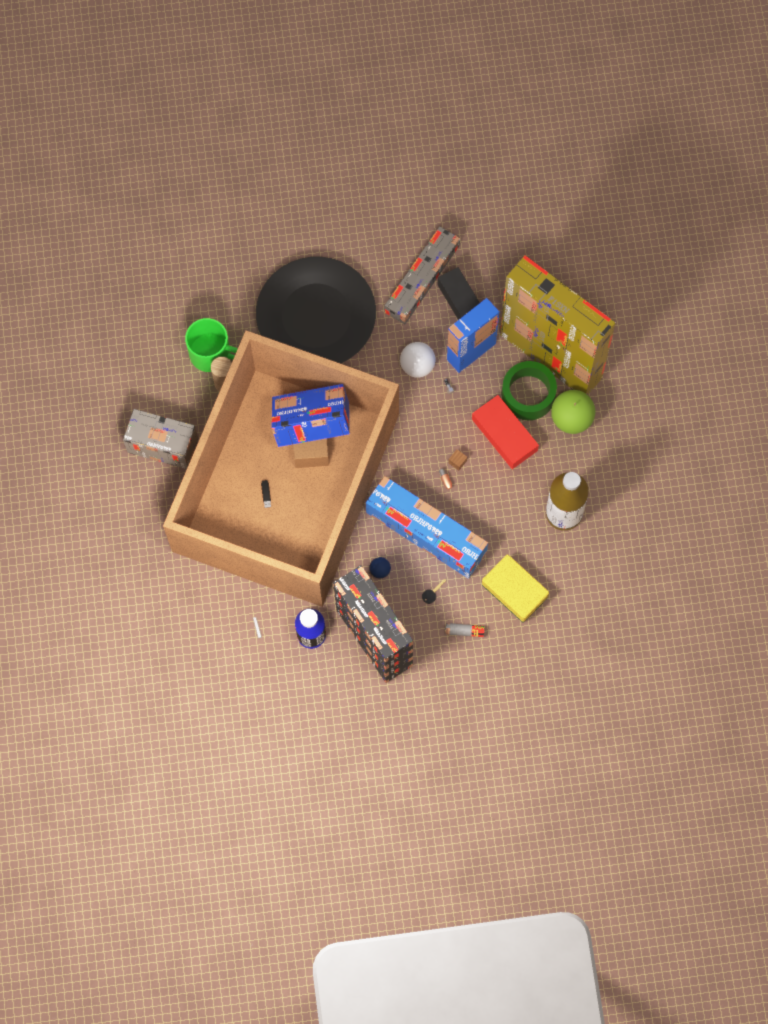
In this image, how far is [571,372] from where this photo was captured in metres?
4.244

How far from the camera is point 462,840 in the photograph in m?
4.072

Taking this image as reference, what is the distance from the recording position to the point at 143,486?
168.04 inches

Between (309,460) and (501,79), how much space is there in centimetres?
88.9

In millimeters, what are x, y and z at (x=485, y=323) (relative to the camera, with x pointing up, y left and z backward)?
(347, -187, -4183)

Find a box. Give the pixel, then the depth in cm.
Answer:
(555,326), 410.7 cm

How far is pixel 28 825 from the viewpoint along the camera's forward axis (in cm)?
408.6

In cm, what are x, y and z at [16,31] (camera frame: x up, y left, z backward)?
(96.0, 73.4, -454.5)

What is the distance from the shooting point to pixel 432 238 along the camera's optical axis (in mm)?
4367

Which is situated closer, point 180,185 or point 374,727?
point 374,727

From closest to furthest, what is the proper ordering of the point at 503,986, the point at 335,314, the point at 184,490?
the point at 503,986 < the point at 184,490 < the point at 335,314

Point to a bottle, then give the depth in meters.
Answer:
(310, 628), 4.074 meters

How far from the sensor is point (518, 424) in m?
4.259

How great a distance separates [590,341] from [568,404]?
211 millimetres

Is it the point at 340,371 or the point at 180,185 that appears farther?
the point at 180,185

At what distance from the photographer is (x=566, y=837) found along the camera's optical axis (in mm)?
4072

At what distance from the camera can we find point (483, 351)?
4325 mm

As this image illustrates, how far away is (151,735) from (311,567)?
0.427 meters

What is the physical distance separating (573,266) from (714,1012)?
1426 mm
